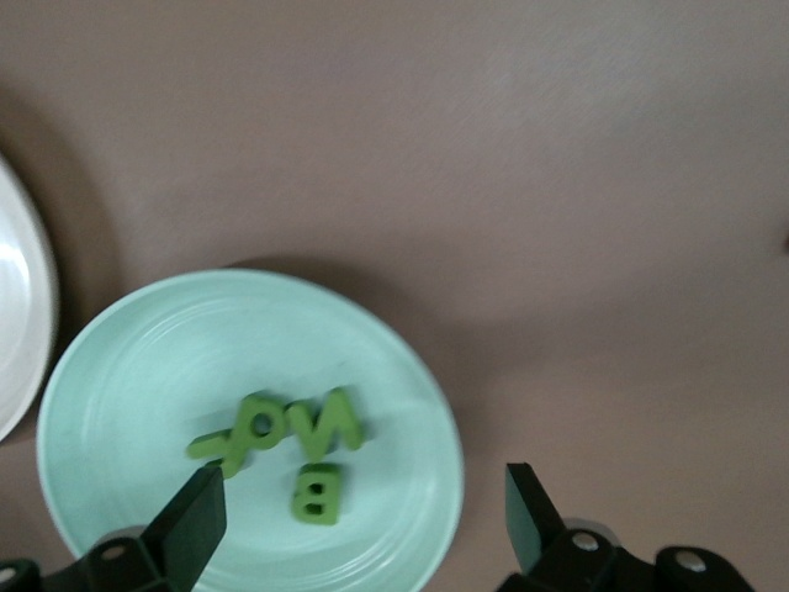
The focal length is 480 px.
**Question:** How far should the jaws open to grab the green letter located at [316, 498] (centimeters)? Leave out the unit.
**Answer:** 2.2

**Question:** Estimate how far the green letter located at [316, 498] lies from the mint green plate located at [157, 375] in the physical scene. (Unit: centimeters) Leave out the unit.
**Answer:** 9.9

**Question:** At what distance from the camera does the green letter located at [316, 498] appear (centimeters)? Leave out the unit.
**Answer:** 23.7

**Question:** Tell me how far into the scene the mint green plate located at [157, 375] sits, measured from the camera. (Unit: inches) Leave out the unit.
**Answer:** 9.1

